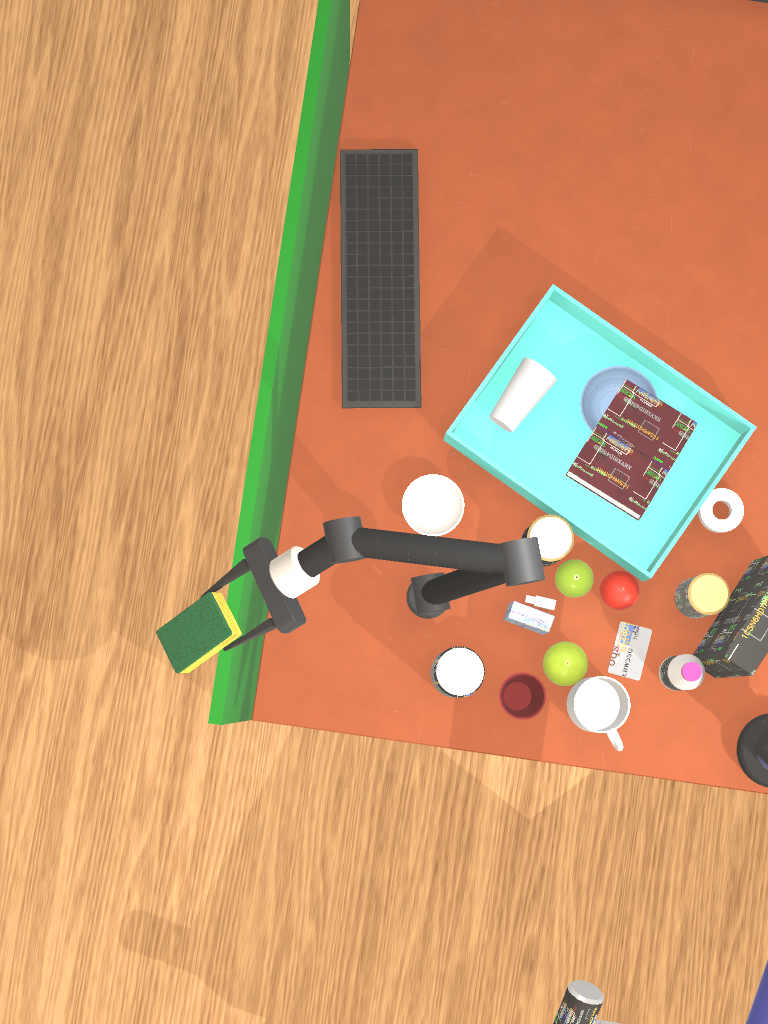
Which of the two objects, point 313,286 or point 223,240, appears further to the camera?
point 223,240

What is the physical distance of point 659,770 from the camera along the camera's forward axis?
2.84m

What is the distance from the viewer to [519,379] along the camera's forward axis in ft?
9.33

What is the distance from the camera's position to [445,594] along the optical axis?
2644 mm

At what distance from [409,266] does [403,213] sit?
90 millimetres

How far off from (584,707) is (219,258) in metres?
1.41

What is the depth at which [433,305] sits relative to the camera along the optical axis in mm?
2914

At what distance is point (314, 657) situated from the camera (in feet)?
9.34

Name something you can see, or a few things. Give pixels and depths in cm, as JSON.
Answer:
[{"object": "mug", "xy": [599, 706], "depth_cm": 284.5}]

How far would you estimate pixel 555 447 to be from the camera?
2890 mm

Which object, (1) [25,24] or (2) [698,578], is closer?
(2) [698,578]

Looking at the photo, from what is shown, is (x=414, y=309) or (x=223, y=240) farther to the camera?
(x=223, y=240)

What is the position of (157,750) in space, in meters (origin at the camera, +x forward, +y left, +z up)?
(3.627, 0.466, -0.491)

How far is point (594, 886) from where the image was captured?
3616 millimetres

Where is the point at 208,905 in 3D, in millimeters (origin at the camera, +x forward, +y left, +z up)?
(3595, 358, -803)

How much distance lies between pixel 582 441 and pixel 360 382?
377 millimetres

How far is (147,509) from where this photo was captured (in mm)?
3680

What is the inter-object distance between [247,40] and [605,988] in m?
2.13
